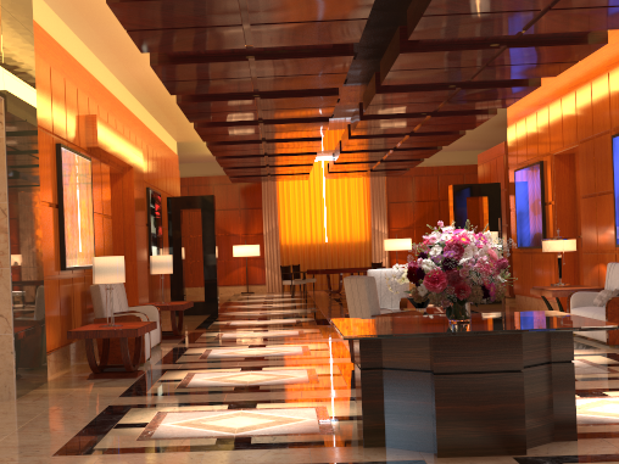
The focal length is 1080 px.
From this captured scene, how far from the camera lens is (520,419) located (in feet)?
20.9

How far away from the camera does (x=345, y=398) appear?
899cm

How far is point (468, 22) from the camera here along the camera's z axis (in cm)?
1010

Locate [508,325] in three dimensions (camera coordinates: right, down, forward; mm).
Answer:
(1185, 562, 6542)

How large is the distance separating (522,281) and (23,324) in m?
12.1

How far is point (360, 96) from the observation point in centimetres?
2090

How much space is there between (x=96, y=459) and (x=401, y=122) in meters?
12.0

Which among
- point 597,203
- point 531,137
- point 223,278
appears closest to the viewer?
point 597,203

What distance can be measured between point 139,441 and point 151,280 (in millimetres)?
13522

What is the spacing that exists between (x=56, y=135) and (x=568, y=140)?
8.10 meters

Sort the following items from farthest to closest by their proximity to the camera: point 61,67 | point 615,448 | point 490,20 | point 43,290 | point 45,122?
1. point 61,67
2. point 45,122
3. point 43,290
4. point 490,20
5. point 615,448

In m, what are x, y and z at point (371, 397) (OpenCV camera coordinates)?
(0.38, 1.03, 6.74)

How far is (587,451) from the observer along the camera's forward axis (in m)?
6.44

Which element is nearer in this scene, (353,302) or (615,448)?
(615,448)

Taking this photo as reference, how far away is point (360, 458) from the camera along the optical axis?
21.0 ft

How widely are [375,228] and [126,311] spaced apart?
20.0m

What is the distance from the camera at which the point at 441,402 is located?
6357mm

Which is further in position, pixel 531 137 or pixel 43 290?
pixel 531 137

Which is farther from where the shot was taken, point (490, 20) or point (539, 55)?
point (539, 55)

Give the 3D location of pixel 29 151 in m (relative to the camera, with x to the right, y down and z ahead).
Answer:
(-2.78, -0.80, 10.57)

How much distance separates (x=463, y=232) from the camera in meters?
6.94

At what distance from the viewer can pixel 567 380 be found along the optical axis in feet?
22.2

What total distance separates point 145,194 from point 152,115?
8.41 ft
